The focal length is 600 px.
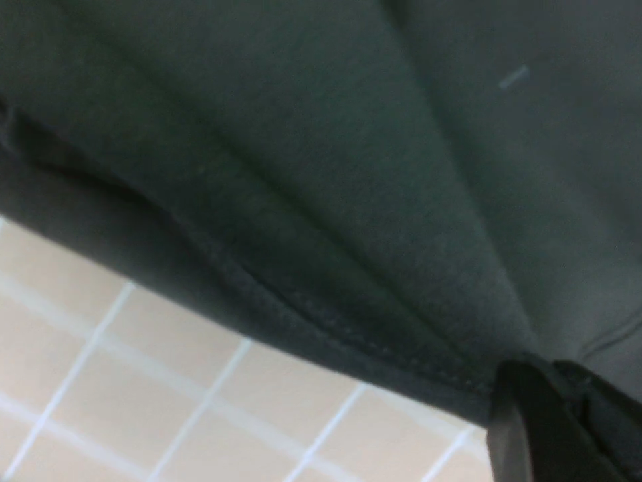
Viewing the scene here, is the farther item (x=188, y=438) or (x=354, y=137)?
(x=188, y=438)

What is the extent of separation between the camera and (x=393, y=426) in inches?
9.81

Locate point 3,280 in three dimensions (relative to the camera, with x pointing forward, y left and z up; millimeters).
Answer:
(214, 113, -14)

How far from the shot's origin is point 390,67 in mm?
193

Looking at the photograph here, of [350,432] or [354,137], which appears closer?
[354,137]

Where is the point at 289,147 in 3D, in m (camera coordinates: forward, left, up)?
(0.186, 0.010, 0.029)

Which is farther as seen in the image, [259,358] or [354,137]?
[259,358]

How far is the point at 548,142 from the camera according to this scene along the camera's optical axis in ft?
0.688

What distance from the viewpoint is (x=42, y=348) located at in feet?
0.731

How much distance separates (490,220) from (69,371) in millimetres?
164

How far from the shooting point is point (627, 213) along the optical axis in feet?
0.714

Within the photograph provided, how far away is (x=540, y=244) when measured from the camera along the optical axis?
0.214 meters

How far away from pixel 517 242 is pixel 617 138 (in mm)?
49

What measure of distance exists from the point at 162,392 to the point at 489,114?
157 mm

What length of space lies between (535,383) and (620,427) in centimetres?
1.6

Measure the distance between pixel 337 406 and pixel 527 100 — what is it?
5.29 inches

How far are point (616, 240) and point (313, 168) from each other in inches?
4.43

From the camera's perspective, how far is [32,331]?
0.220 m

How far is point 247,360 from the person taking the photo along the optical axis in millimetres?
233

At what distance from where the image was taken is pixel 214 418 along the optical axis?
23.9cm

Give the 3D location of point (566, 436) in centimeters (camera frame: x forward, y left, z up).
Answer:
(9.3, -3.7, -3.0)
